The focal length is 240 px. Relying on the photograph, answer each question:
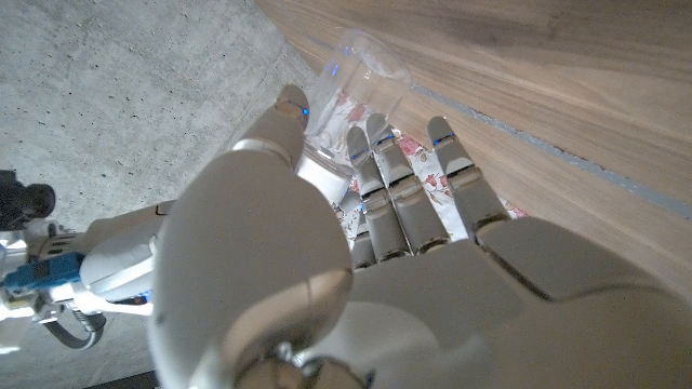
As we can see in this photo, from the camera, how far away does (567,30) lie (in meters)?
0.130

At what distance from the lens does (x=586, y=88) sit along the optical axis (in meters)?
0.149

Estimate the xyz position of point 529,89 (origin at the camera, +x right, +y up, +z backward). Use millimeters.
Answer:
(144, 78, -184)

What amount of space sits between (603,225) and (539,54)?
23.2cm

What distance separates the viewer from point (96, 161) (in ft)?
2.046

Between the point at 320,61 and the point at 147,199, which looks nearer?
the point at 320,61

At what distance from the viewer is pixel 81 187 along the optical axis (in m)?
0.637

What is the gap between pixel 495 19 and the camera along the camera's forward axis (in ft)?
0.510

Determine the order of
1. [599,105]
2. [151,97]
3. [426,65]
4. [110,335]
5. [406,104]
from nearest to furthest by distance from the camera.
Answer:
[599,105] < [426,65] < [406,104] < [151,97] < [110,335]

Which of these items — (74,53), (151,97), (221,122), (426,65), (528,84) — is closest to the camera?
(528,84)

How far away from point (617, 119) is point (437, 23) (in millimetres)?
136

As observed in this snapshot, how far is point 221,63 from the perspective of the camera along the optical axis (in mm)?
656

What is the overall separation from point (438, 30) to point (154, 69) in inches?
26.79

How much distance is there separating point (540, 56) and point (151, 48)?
743mm

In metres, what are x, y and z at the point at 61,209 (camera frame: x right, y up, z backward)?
(-0.743, -0.020, -0.639)

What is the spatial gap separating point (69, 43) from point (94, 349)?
1036 millimetres

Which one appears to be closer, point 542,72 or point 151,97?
point 542,72

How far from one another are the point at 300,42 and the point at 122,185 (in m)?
0.620

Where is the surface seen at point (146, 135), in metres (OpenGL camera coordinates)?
(-0.527, 0.163, -0.653)

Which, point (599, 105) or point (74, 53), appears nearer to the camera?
point (599, 105)

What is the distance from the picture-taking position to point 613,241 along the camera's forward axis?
0.284 meters

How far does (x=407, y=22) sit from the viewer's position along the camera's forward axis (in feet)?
0.737

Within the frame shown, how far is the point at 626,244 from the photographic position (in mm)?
270
